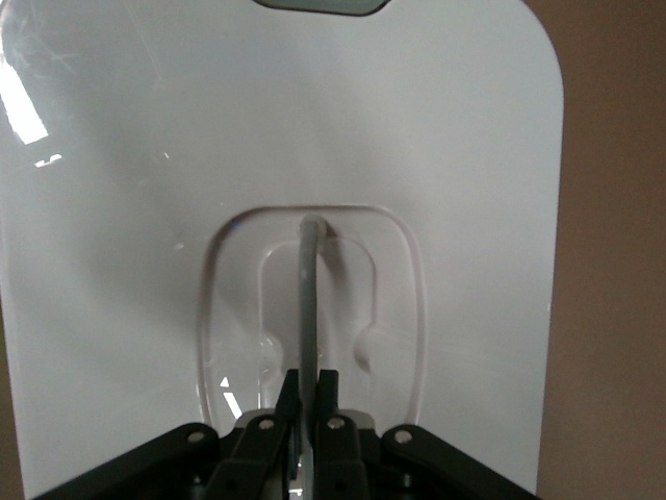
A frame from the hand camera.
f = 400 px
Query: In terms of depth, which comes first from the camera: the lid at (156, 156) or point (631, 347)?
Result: The lid at (156, 156) is nearer.
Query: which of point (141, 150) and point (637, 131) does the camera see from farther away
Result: Point (637, 131) is deeper.
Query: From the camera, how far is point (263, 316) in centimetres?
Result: That's 16.5 centimeters.
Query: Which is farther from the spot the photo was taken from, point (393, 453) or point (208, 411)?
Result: Point (208, 411) is more distant.
